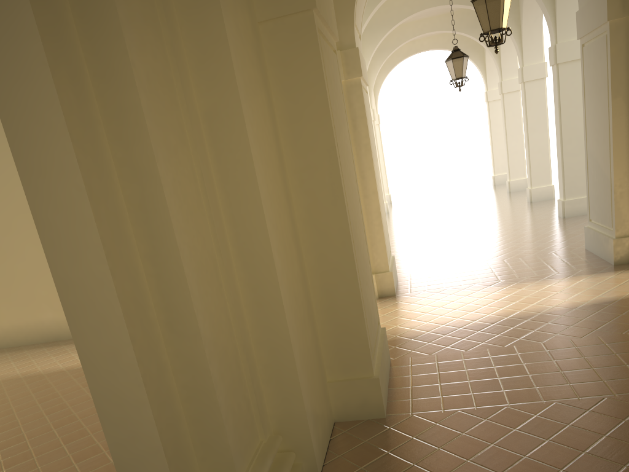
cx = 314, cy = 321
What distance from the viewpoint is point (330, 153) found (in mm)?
4544

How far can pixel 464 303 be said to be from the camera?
26.8ft

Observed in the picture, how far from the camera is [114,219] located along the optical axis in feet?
9.82

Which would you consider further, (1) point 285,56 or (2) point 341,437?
(2) point 341,437

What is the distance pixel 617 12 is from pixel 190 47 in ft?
23.1

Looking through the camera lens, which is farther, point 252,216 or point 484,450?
point 484,450

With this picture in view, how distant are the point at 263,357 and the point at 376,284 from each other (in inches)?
214

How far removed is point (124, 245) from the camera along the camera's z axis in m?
3.06

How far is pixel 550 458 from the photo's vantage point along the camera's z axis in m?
4.06

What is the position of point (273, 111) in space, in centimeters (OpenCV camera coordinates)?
(-34, -173, 444)

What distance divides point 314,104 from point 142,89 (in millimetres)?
1825

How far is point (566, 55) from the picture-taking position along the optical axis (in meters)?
12.3

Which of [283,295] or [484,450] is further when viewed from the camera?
[484,450]

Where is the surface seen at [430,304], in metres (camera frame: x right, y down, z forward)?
(1.82, -0.27, 8.47)

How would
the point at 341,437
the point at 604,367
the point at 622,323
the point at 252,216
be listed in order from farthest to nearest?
the point at 622,323, the point at 604,367, the point at 341,437, the point at 252,216

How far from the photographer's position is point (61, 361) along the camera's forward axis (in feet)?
30.6

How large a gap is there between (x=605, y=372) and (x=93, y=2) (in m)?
5.13

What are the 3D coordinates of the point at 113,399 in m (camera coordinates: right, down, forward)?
(-1.17, 0.45, 3.14)

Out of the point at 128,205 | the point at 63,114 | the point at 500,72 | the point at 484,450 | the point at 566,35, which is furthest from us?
the point at 500,72

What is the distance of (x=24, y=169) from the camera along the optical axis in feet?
9.14

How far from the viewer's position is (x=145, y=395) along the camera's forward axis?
3092mm

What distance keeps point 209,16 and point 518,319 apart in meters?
5.31

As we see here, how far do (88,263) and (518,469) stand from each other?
3275mm
